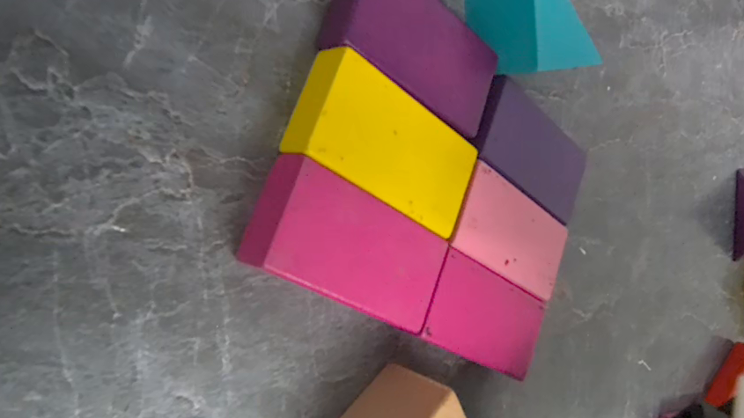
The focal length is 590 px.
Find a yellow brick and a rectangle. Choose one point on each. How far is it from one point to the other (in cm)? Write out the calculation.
Yellow brick: at (360, 127), depth ≈ 16.0 cm
Rectangle: at (325, 237), depth ≈ 15.5 cm
Gap in the image plane ≈ 2.9 cm
Depth gap = 16.0 - 15.5 = 0.5 cm
Straight-line distance = √(gap in the image plane² + depth gap²) = √(2.9² + 0.5²) = 2.9 cm
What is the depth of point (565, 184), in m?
0.231
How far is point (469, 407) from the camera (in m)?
0.221
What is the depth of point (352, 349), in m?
0.182
